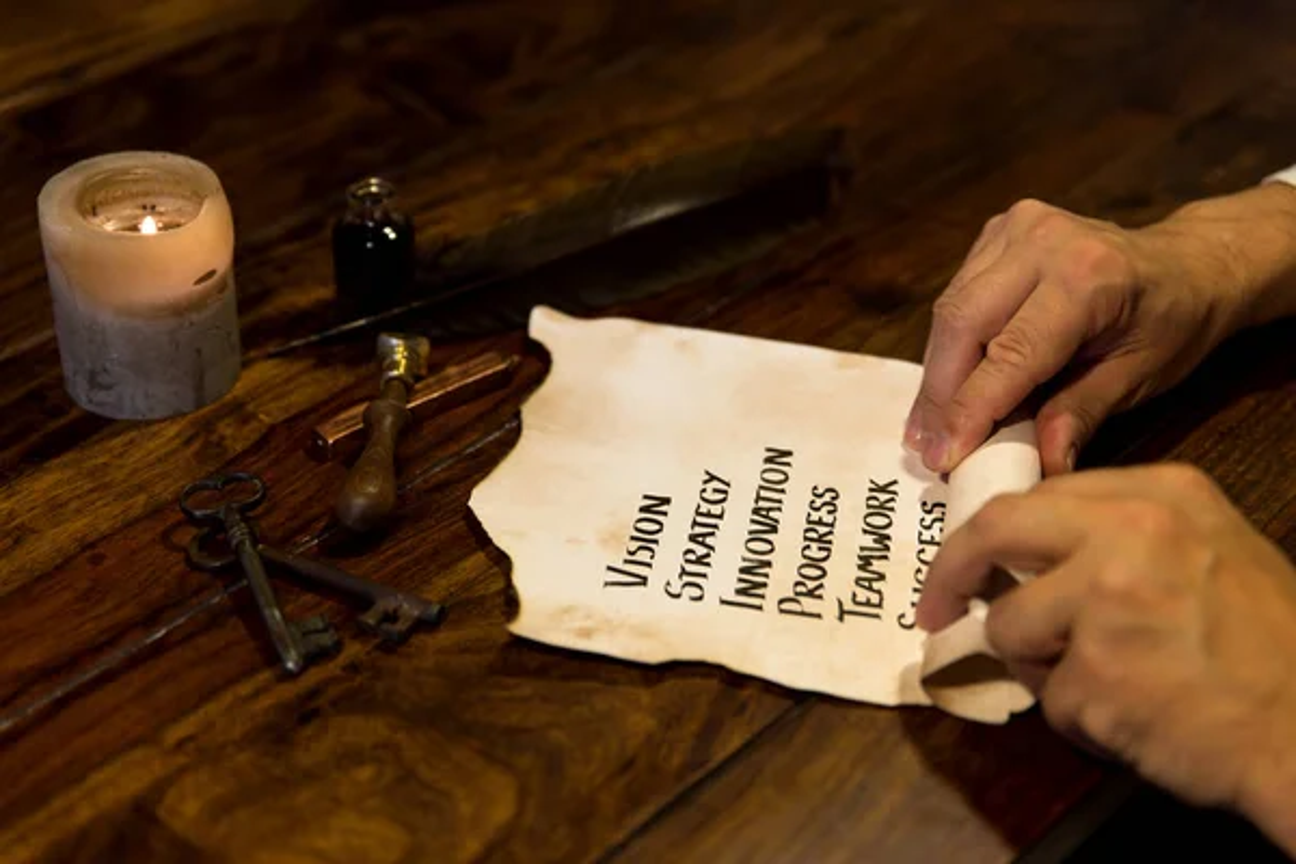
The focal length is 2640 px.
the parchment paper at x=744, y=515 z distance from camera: 994 mm
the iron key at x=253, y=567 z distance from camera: 957 mm
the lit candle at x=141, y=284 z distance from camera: 999 mm
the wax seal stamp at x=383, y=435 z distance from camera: 1015 mm
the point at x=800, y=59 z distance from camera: 1336 mm
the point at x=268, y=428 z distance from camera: 1045 mm
